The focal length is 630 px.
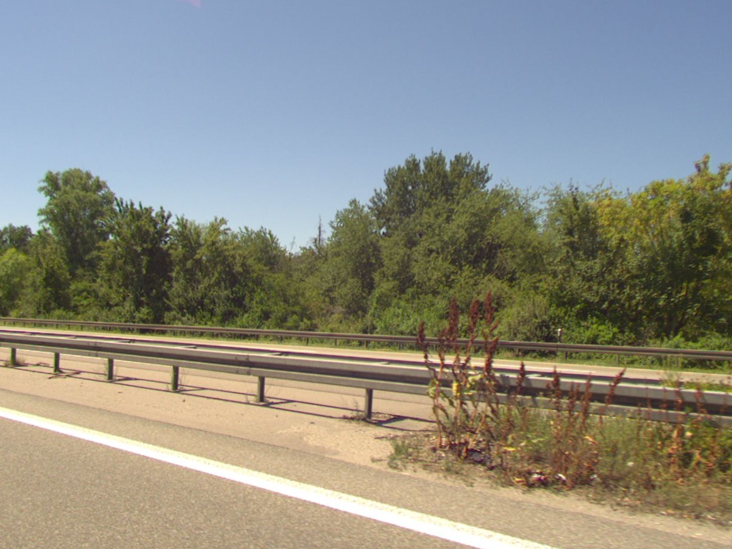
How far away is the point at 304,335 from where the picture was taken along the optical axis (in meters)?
33.9

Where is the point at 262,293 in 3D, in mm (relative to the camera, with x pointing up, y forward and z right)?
(-1207, 40907, -6854)

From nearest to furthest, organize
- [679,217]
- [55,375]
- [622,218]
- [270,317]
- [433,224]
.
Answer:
[55,375], [679,217], [622,218], [270,317], [433,224]

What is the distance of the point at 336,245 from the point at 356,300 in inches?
351

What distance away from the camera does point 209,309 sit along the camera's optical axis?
1698 inches

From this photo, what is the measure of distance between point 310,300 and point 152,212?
53.5 ft

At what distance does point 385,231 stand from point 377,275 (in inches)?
434

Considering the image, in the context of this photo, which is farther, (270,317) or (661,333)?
(270,317)

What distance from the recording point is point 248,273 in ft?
139

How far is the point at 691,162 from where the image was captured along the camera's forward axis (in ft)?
94.1

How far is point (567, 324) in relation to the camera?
94.4ft

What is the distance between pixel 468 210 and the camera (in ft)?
188

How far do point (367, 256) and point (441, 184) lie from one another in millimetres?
9821

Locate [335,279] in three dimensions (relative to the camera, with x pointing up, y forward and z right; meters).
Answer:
(-0.51, 65.25, -3.30)

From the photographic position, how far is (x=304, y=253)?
73574 millimetres

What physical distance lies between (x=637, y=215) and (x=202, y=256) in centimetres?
2785

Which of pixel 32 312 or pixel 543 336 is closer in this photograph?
pixel 543 336

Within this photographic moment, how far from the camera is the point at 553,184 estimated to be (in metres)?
51.4

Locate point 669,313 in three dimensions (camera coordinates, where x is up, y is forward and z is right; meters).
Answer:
(-1.58, 26.94, 12.45)

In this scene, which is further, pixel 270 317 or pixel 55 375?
pixel 270 317

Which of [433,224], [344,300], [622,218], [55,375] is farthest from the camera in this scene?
[344,300]

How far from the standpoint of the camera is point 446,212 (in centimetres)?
5992

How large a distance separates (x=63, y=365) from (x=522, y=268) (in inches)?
1784
